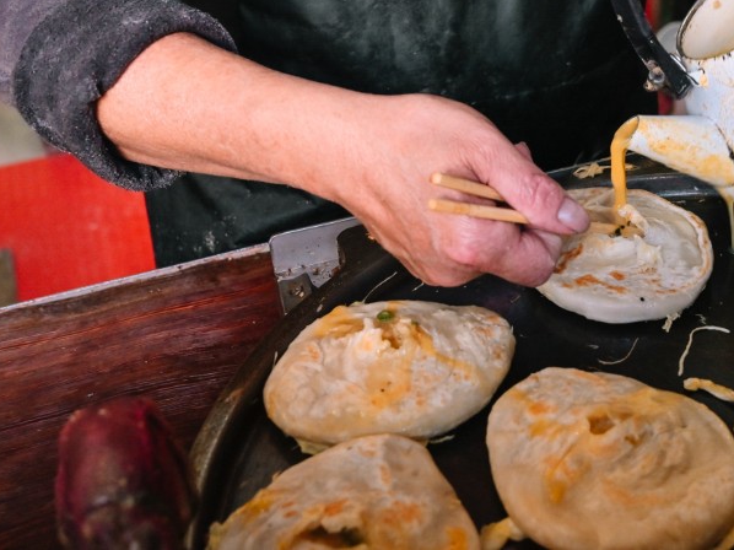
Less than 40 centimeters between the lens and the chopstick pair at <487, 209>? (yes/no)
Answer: no
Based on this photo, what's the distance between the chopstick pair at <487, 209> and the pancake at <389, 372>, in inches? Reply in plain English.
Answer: The actual distance between the chopstick pair at <487, 209> and the pancake at <389, 372> is close to 5.1 inches.
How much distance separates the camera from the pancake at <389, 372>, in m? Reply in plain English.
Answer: Looking through the camera, the pancake at <389, 372> is about 0.816 meters away.
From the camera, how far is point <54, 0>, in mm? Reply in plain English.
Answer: The distance between the lens and point <54, 0> is 804 millimeters.
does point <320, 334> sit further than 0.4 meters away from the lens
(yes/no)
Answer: yes
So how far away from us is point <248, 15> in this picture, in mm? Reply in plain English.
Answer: Seen from the camera, point <248, 15> lies at a depth of 984 millimeters.
